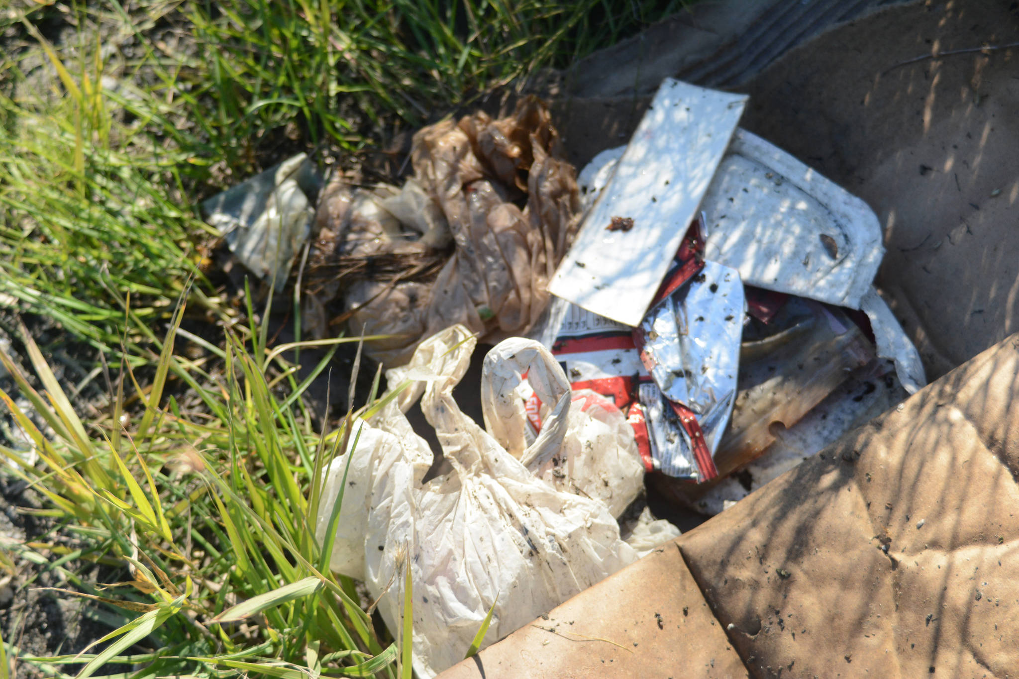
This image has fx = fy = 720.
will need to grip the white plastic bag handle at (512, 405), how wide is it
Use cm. About 6.6 cm.
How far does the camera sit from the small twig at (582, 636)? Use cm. About 44.9 cm.
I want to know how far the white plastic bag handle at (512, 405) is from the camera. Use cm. About 54.3 cm.
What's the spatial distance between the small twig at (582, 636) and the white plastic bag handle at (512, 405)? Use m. About 0.171 m.
